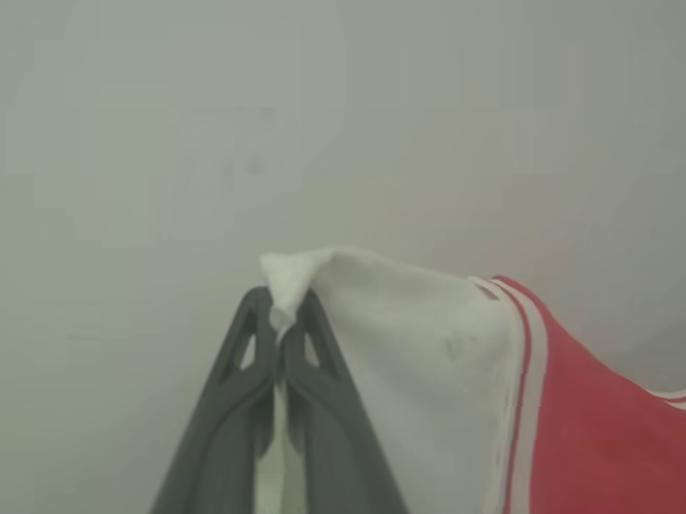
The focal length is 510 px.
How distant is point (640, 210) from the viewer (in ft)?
1.192

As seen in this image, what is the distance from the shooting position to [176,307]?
0.298 m

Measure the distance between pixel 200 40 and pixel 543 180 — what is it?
22.6cm

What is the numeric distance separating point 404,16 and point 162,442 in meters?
0.299

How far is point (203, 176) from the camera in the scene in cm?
28.3

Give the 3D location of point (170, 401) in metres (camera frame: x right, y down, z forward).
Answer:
(-0.110, 0.092, 0.313)

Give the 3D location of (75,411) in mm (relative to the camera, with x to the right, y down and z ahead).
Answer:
(-166, 96, 300)

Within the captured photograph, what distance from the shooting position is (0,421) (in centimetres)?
29.0

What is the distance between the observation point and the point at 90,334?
0.950ft

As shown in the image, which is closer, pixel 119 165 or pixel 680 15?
pixel 119 165

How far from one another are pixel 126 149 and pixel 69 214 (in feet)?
0.160

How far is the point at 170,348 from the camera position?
11.98 inches

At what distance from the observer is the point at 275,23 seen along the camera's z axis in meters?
0.272

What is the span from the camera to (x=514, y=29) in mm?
307

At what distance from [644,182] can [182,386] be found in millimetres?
335

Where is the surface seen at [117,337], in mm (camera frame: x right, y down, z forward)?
(-136, 48, 294)

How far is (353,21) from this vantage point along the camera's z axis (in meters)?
0.283

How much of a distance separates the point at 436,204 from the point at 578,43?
12.9 centimetres

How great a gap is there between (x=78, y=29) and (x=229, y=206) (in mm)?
119

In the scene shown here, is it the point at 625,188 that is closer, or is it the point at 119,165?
the point at 119,165
